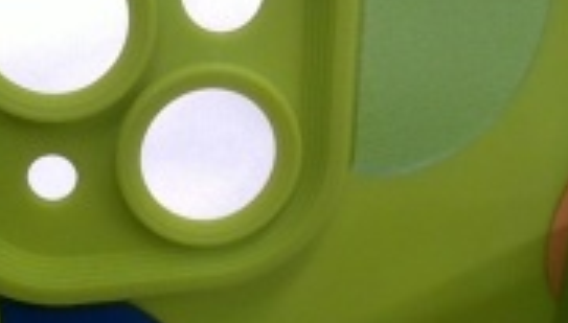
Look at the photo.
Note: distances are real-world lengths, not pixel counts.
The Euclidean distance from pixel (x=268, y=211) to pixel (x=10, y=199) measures 2.6 centimeters.
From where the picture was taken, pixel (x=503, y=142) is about 7.8 centimeters away.
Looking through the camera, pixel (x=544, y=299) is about 8.6 centimeters away.
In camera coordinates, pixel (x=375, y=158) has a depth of 7.5 centimeters.
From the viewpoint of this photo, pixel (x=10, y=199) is 6.5 centimeters away.
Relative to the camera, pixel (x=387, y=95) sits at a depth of 7.3 centimeters.
